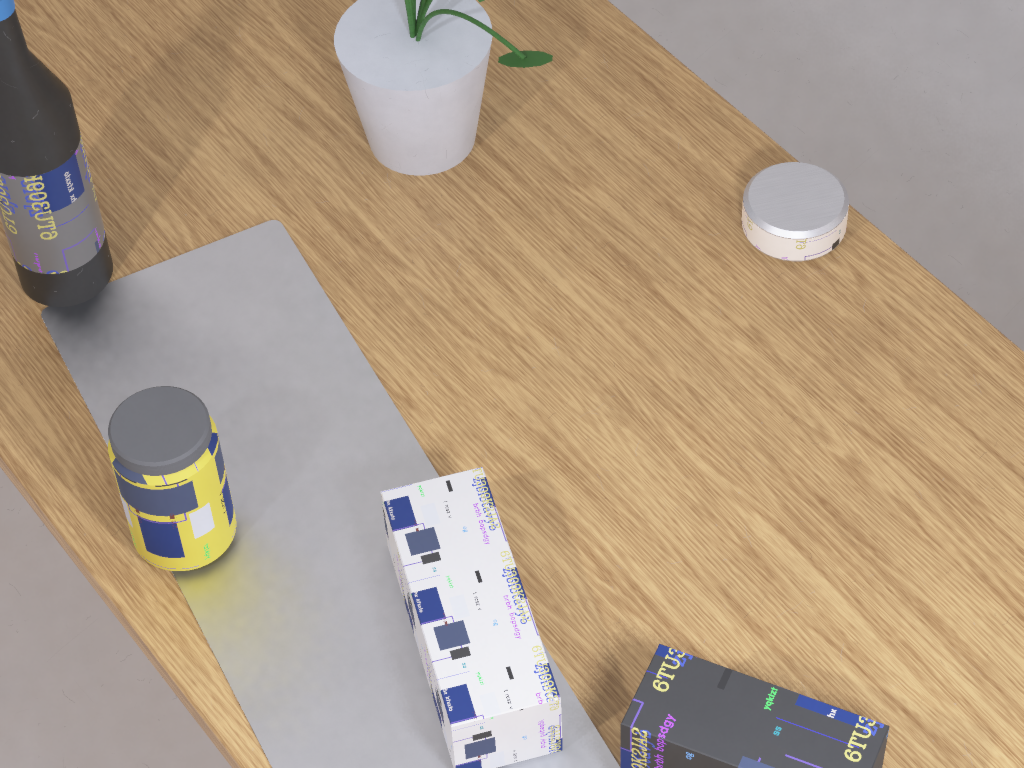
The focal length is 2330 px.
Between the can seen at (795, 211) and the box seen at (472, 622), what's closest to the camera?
The box.
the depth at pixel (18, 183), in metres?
1.76 m.
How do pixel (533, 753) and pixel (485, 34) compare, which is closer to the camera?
Pixel (533, 753).
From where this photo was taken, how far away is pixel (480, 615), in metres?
1.59 m.
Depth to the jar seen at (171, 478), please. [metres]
1.62 m.
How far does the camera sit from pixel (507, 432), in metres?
1.78 m.
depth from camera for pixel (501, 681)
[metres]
1.56 m.
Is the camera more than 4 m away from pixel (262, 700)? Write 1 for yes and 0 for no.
0
